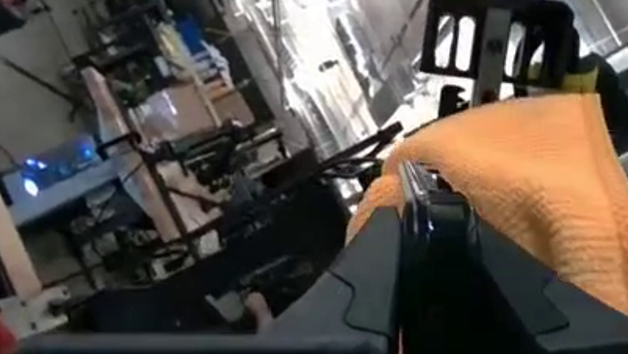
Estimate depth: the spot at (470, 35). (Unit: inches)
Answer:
The spot at (470, 35) sits about 7.8 inches away.
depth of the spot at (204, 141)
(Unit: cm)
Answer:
The camera is 240.0 centimetres from the spot at (204, 141).
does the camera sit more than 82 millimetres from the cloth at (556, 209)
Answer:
Yes
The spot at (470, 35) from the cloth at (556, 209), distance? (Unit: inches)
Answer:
That's roughly 3.7 inches.
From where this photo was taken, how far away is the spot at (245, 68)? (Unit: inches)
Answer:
That's 188.3 inches.
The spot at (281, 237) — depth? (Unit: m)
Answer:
0.599 metres.
